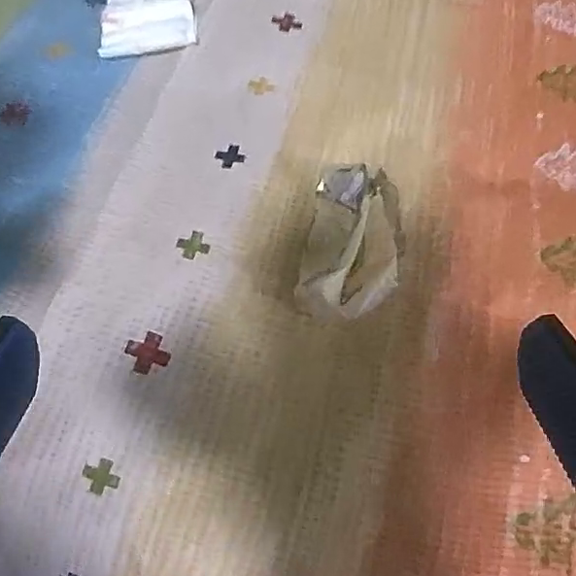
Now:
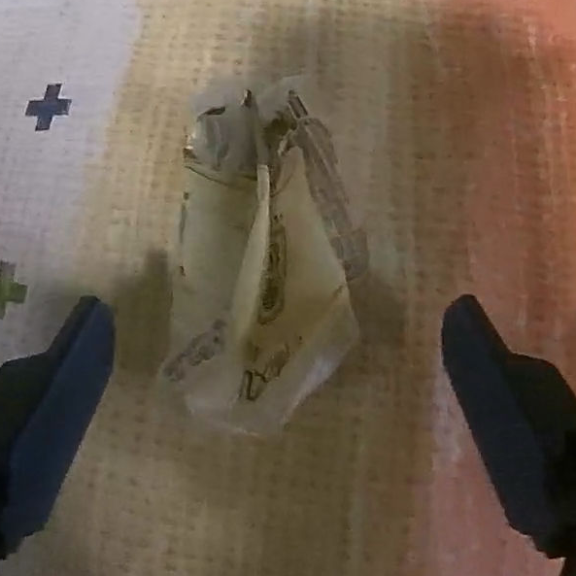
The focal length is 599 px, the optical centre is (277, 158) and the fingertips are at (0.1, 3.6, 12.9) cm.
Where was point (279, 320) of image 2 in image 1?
[362, 270]
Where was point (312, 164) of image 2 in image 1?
[387, 204]
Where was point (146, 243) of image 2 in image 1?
[285, 236]
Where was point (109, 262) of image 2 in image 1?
[262, 242]
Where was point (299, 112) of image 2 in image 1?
[384, 179]
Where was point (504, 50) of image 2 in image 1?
[483, 178]
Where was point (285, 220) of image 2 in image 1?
[371, 226]
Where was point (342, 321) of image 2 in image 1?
[389, 278]
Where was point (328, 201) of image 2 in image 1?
[394, 223]
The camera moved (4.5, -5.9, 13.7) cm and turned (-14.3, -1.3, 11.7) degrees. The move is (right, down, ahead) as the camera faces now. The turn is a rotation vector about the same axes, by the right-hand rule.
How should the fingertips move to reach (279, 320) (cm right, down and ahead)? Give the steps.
Match in image 1: (362, 270)
Lens distortion: small
With the camera's turn undone = (362, 270) rotated by (14.3, 1.3, -11.7) degrees = (380, 100)
Parallax in y = 100 - 320 = -220 px
Pixels from centre = 100 - 158 = -58 px
Depth = (focal length * move down - pixels from centre * move ahead) / parallax = (599 * (-5.9) - (-58) * 13.7) / (-220) = (-3534.1 - (-794.6)) / (-220) = -2739.5 / (-220) = 12.5 cm
Right of the camera = (x - centre x) * depth / focal length = (279 - 277) * 12.5 / 599 = 0.0 cm
Down from the camera = (y - centre y) * depth / focal length = (320 - 158) * 12.5 / 599 = 3.4 cm
Offset = (right, down, depth) - fingertips = (0.0, 3.4, 12.5) - (0.1, 3.6, 12.9) = (-0.1, -0.2, -0.4) cm
Would closing now pinch that exact spot? yes
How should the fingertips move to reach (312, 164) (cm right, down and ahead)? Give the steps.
Match in image 1: (387, 204)
Lens distortion: small
With the camera's turn undone = (387, 204) rotated by (14.3, 1.3, -11.7) degrees = (395, 29)
Parallax in y = 29 - 164 = -135 px
Pixels from centre = 29 - 158 = -129 px
Depth = (focal length * move down - pixels from centre * move ahead) / parallax = (599 * (-5.9) - (-129) * 13.7) / (-135) = (-3534.1 - (-1767.3)) / (-135) = -1766.8 / (-135) = 13.1 cm
Right of the camera = (x - centre x) * depth / focal length = (312 - 277) * 13.1 / 599 = 0.8 cm
Down from the camera = (y - centre y) * depth / focal length = (164 - 158) * 13.1 / 599 = 0.1 cm
Offset = (right, down, depth) - fingertips = (0.8, 0.1, 13.1) - (0.1, 3.6, 12.9) = (0.7, -3.5, 0.2) cm
Would closing now pinch that exact spot? no
